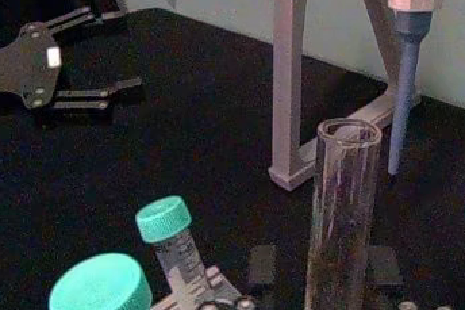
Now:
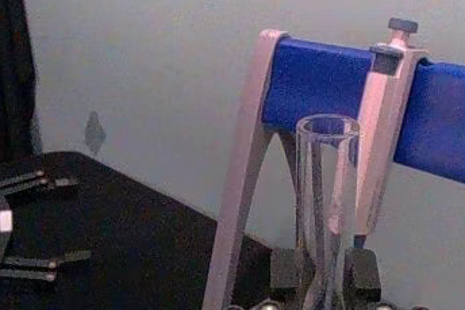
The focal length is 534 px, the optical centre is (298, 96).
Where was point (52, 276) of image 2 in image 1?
[104, 104]
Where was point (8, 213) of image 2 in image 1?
[56, 50]
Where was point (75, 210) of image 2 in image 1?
[156, 59]
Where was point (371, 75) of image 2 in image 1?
out of view
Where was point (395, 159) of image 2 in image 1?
out of view
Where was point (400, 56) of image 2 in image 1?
out of view
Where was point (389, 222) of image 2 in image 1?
out of view
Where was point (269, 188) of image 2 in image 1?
[342, 7]
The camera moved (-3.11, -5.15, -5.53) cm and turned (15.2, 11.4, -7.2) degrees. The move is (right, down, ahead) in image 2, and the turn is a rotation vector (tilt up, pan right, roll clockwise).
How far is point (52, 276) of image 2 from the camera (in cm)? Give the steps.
In image 1: (104, 104)
Lens distortion: small
With the camera's turn undone = (104, 104) rotated by (-15.2, -11.4, 7.2) degrees = (-47, 222)
Shift in x = -47 - 52 = -99 px
Pixels from centre = -47 - 298 = -345 px
Depth = (focal length × move right - pixels from centre × move ahead) / shift = (534 × (-3.11) - (-345) × (-5.53)) / (-99) = (-1660.74 - 1907.85) / (-99) = -3568.59 / (-99) = 36.0 cm
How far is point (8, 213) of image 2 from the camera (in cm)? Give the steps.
In image 1: (56, 50)
Lens distortion: small
With the camera's turn undone = (56, 50) rotated by (-15.2, -11.4, 7.2) degrees = (-89, 155)
Shift in x = -89 - 8 = -97 px
Pixels from centre = -89 - 298 = -387 px
Depth = (focal length × move right - pixels from centre × move ahead) / shift = (534 × (-3.11) - (-387) × (-5.53)) / (-97) = (-1660.74 - 2140.11) / (-97) = -3800.85 / (-97) = 39.2 cm
